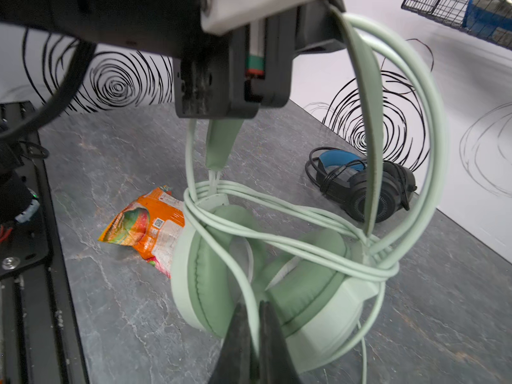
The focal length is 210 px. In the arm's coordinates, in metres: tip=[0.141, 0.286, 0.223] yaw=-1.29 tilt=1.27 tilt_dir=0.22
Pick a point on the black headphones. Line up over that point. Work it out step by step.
Black headphones: at (343, 189)
Going straight down, the gripper lands at: (215, 382)
Gap right in the image: about 0.215 m
Gap up in the image: about 0.269 m
Image right, in the arm's axes = (cos(yaw), sin(yaw)) = (cos(-1.29), sin(-1.29)) = (0.277, -0.961)
Image up, in the arm's axes = (-sin(yaw), cos(yaw)) = (0.961, 0.277)
Move = gap right * image right + gap up * image up = 0.215 * (0.277, -0.961) + 0.269 * (0.961, 0.277) = (0.318, -0.132) m
Goal = tip + move = (0.141, 0.286) + (0.318, -0.132) = (0.459, 0.154) m
Distance to move = sqrt(0.318^2 + (-0.132)^2) = 0.344 m
Lined up already (within 0.02 m)? 0.344 >= 0.02, so no
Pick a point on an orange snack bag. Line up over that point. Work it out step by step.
Orange snack bag: at (147, 226)
Going straight down, the gripper lands at: (215, 382)
Gap right in the image: about -0.114 m
Gap up in the image: about 0.149 m
Image right, in the arm's axes = (cos(yaw), sin(yaw)) = (cos(-1.29), sin(-1.29)) = (0.277, -0.961)
Image up, in the arm's axes = (-sin(yaw), cos(yaw)) = (0.961, 0.277)
Move = gap right * image right + gap up * image up = -0.114 * (0.277, -0.961) + 0.149 * (0.961, 0.277) = (0.112, 0.151) m
Goal = tip + move = (0.141, 0.286) + (0.112, 0.151) = (0.253, 0.437) m
Distance to move = sqrt(0.112^2 + 0.151^2) = 0.188 m
Lined up already (within 0.02 m)? 0.188 >= 0.02, so no
